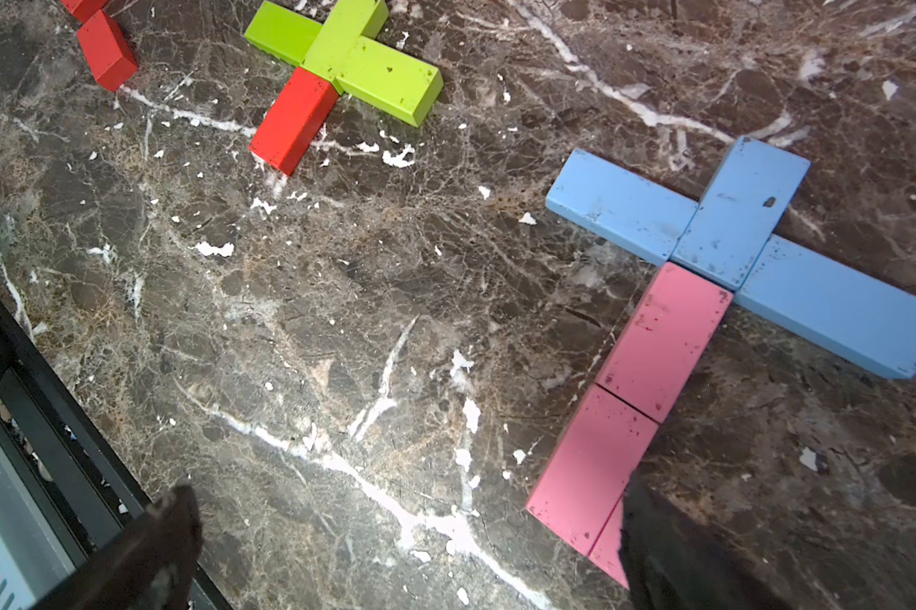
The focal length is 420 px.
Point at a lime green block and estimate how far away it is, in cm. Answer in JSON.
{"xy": [394, 81], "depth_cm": 24.8}
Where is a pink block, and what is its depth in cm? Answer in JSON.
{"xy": [659, 347], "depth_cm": 18.2}
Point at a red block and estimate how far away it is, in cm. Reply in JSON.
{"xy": [294, 120], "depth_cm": 26.5}
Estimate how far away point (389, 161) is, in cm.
25.6
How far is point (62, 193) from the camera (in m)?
0.34
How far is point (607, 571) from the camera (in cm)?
17.2
